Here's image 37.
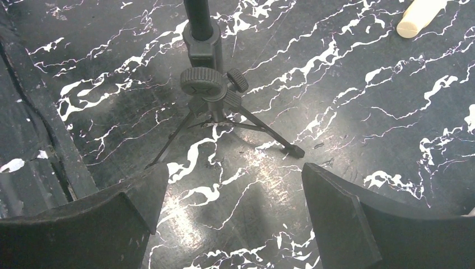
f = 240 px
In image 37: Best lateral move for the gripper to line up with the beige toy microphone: right.
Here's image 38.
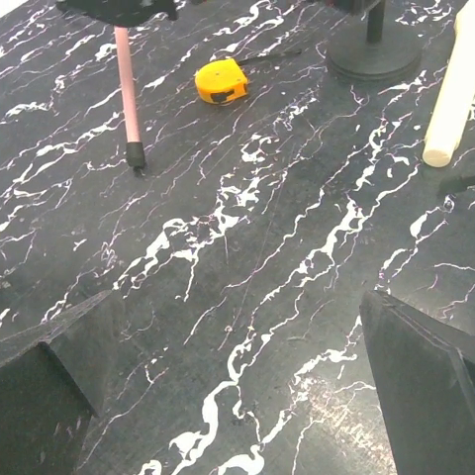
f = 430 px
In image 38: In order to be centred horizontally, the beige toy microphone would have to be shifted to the left.
